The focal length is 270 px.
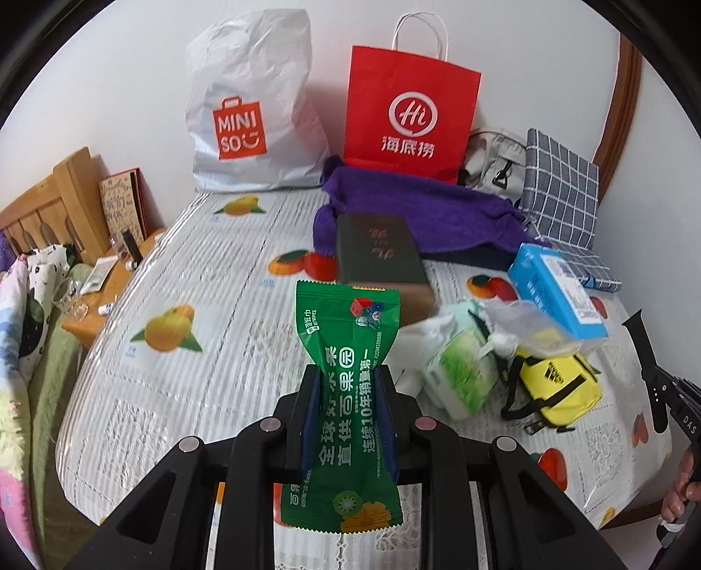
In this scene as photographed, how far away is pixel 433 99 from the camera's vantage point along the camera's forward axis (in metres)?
0.342

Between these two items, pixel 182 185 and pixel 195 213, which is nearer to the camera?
pixel 195 213

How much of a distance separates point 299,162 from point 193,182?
361mm

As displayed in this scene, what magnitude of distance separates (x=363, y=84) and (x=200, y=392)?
0.483 meters

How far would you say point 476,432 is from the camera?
19.6 centimetres

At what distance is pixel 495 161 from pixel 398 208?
25.4 centimetres

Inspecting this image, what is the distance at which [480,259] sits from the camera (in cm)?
33.4

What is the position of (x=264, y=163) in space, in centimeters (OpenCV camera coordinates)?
(-12.9, -22.3, 37.1)

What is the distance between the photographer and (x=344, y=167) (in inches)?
17.36

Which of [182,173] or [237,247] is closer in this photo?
[237,247]

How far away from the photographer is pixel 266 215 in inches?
14.82

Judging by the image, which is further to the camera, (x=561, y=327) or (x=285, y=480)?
(x=561, y=327)

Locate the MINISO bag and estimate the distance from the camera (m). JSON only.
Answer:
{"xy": [248, 114], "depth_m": 0.298}

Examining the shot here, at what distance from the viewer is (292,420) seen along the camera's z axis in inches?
3.15

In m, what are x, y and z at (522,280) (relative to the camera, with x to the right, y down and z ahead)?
(0.238, -0.033, 0.308)

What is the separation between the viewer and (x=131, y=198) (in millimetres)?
514

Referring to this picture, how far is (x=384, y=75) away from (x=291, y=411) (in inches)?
18.86

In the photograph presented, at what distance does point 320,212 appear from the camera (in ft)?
1.026
